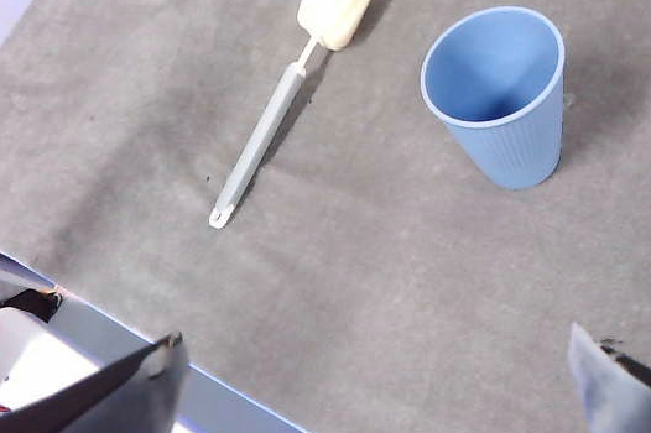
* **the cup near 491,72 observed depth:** 14.5 in
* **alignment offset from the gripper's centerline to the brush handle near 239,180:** 5.1 in left and 2.3 in down
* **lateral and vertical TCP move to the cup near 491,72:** 2.8 in right and 1.7 in up
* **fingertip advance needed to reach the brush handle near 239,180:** 14.6 in
